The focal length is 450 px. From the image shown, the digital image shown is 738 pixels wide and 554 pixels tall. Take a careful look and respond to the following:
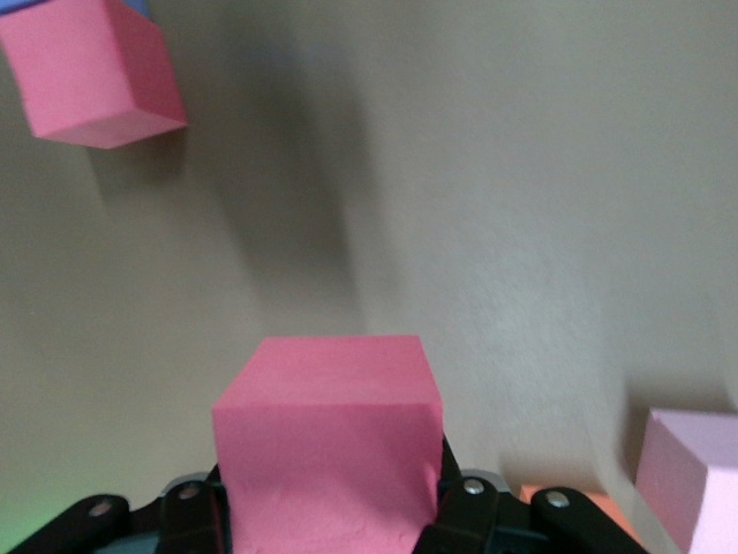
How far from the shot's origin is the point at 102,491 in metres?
0.331

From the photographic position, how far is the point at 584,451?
30.3cm

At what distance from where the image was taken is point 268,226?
0.288m

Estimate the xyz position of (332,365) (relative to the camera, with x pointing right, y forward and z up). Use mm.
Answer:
(-13, 143, -28)

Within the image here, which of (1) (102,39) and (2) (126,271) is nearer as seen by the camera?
(1) (102,39)

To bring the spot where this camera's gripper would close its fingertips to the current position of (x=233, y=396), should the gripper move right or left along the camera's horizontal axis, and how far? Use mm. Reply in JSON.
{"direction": "left", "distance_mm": 26}

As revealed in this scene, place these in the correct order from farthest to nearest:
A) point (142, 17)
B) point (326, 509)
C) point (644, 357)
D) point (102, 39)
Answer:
point (644, 357) > point (142, 17) > point (102, 39) > point (326, 509)

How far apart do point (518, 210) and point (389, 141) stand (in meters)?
0.090

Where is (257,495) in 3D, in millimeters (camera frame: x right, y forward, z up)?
(-30, 115, -56)

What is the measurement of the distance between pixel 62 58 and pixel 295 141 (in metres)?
0.123

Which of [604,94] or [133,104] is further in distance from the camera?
[604,94]

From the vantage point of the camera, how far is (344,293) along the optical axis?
11.54 inches

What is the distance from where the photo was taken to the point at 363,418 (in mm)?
111

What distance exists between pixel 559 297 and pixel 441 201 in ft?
0.320

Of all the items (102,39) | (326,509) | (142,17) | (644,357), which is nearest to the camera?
(326,509)

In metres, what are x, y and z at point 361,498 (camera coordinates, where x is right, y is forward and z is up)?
(-0.003, 0.114, -0.056)

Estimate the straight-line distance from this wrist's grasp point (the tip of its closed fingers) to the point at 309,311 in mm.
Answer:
142

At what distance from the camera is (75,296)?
1.005 feet

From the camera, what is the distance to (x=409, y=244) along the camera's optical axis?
11.18 inches

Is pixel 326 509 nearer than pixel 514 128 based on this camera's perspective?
Yes

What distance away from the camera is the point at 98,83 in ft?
0.724

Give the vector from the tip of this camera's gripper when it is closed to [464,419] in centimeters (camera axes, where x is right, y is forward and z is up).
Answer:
(7.4, 14.0, -3.6)

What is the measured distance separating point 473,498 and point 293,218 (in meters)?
0.214

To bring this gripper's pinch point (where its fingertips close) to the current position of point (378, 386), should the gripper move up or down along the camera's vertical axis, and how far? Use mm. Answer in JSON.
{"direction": "up", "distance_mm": 30}

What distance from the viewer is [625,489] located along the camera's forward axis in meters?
0.306

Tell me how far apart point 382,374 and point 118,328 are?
0.822 feet
